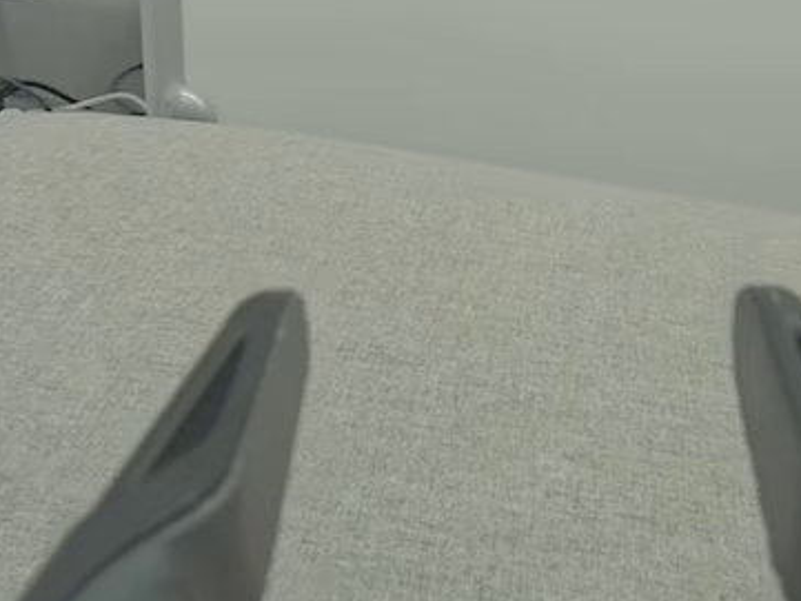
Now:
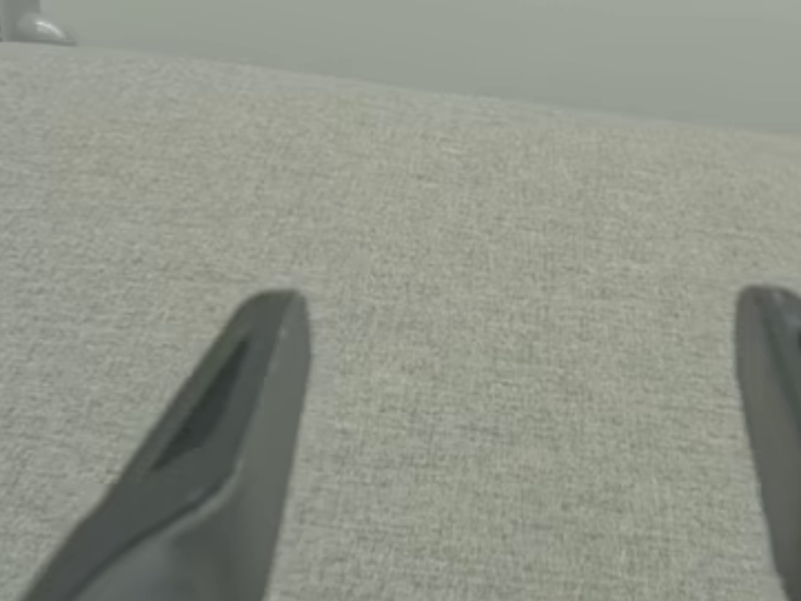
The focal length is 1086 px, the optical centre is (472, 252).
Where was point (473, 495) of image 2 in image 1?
[634, 582]
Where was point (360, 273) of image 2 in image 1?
[519, 361]
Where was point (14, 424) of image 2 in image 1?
hidden
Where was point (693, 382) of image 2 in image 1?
out of view
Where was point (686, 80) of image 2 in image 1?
out of view
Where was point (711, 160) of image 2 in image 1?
out of view
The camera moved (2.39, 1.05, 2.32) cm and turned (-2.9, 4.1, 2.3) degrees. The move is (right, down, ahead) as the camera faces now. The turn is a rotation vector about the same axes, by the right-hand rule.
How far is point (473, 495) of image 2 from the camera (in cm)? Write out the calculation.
In image 1: (634, 582)
Lens distortion: small
Corrected for the turn = (634, 582) rotated by (2.9, -4.1, -2.3) degrees = (565, 515)
Shift in x = 565 − 473 = 92 px
Pixels from centre = 565 − 472 = 93 px
Depth = (focal length × move right − pixels from centre × move ahead) / shift = (1086 × 2.39 − 93 × 2.32) / 92 = (2595.54 − 215.76) / 92 = 2379.78 / 92 = 25.9 cm
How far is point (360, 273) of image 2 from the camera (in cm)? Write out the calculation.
In image 1: (519, 361)
Lens distortion: small
Corrected for the turn = (519, 361) rotated by (2.9, -4.1, -2.3) degrees = (444, 305)
Shift in x = 444 − 360 = 84 px
Pixels from centre = 444 − 472 = -28 px
Depth = (focal length × move right − pixels from centre × move ahead) / shift = (1086 × 2.39 − (-28) × 2.32) / 84 = (2595.54 − (-64.96)) / 84 = 2660.5 / 84 = 31.7 cm
